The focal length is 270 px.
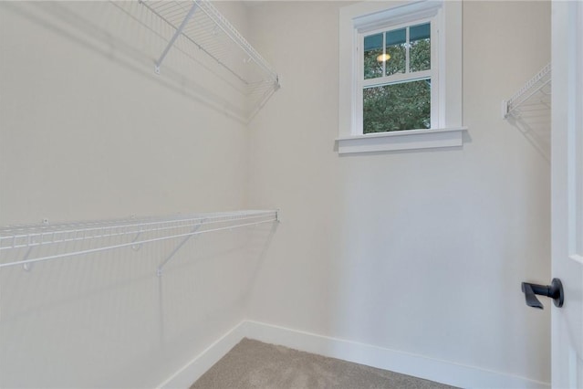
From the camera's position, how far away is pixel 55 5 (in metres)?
0.91

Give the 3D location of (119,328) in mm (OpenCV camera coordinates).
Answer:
(-705, 550, 1125)

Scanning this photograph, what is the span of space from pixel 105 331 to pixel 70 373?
15cm

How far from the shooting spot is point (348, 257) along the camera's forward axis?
173cm

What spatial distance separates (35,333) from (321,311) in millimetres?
1419

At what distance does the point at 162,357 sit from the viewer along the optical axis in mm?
1320

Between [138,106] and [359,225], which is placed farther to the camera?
[359,225]

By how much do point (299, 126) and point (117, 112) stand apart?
108cm

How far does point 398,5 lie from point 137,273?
199cm

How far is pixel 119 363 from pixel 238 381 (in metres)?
0.66

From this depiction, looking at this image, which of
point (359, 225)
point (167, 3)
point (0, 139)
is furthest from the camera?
point (359, 225)

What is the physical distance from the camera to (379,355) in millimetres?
1652

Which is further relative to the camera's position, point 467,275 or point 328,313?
point 328,313

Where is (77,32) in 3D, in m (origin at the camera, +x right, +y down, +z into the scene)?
(-0.76, -0.57, 0.97)

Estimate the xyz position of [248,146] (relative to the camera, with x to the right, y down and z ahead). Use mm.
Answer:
(-316, -352, 2017)

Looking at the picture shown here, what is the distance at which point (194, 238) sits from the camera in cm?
152

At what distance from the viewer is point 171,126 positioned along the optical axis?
4.46ft

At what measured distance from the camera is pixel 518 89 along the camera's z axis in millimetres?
1400

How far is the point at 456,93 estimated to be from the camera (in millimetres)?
1489

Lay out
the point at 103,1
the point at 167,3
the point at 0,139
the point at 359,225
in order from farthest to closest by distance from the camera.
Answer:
the point at 359,225 > the point at 167,3 > the point at 103,1 > the point at 0,139

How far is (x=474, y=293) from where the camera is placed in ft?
4.81

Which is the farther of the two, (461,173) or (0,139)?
(461,173)

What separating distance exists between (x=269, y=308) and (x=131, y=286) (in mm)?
1025
